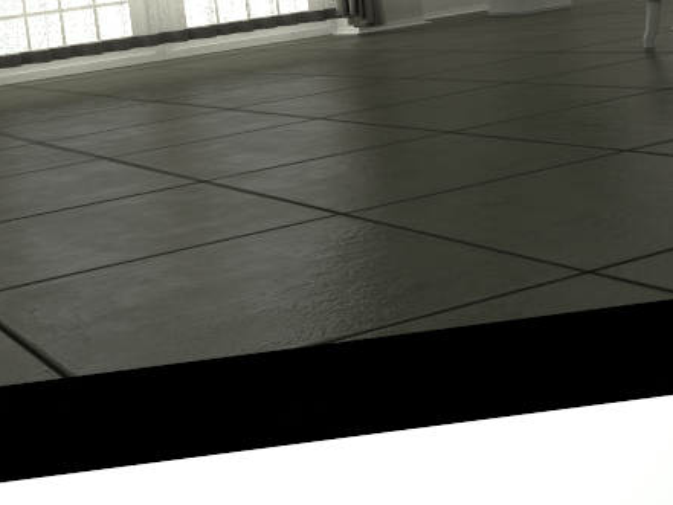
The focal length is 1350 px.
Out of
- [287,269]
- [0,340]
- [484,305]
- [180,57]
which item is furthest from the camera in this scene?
[180,57]

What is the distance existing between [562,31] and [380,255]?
12.2 feet

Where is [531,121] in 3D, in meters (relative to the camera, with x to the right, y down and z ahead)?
(0.43, -0.29, 2.97)

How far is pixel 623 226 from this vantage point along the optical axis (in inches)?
73.6

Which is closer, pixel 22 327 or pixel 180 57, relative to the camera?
pixel 22 327

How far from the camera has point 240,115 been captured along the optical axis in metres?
3.81

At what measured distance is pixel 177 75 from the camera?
5604 mm

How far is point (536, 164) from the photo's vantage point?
243cm

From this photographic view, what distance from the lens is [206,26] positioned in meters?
6.43

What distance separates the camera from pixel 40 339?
1656mm

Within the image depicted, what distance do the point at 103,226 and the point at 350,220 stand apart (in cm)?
47

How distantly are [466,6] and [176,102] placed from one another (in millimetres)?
3538

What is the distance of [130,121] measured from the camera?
13.2 ft

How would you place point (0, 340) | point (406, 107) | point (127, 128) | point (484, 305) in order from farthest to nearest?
point (127, 128) → point (406, 107) → point (0, 340) → point (484, 305)

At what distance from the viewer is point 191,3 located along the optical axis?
645cm

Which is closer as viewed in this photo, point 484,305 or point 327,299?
point 484,305

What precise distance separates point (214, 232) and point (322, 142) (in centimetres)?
91

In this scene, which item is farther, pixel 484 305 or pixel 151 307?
pixel 151 307

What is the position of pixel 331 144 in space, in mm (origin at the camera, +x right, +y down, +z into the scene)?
(-10, -238, 3005)

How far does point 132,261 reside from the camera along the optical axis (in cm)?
203

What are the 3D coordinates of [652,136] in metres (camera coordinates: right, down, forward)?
(0.60, -0.22, 2.57)

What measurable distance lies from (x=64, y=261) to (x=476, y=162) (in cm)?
83

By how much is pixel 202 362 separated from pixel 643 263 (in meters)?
0.59
